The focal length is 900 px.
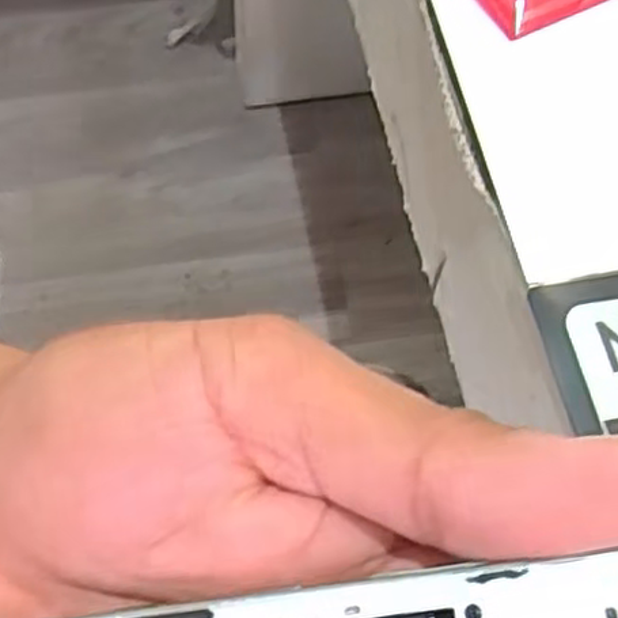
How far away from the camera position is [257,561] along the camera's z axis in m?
0.140

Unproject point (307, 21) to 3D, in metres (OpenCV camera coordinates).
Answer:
(-0.002, -0.404, 1.245)

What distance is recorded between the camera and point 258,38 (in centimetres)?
131.7

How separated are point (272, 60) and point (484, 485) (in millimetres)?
1274

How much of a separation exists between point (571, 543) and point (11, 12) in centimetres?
142.3

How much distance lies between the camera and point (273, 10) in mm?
1265

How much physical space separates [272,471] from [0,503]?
0.051 m

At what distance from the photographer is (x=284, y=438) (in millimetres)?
138

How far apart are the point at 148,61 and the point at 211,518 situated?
4.400 ft

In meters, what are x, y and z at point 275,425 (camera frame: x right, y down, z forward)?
(-0.005, 0.018, 0.138)

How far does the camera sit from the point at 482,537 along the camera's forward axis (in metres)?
0.125

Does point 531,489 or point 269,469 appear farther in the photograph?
point 269,469

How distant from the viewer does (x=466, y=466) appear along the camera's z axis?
0.122m

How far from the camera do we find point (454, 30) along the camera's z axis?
15.32 inches

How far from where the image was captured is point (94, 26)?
138.6cm

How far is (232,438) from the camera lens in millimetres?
140

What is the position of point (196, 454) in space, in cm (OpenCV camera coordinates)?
(-1.7, 2.2, 13.7)

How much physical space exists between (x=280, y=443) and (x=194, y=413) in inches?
0.55
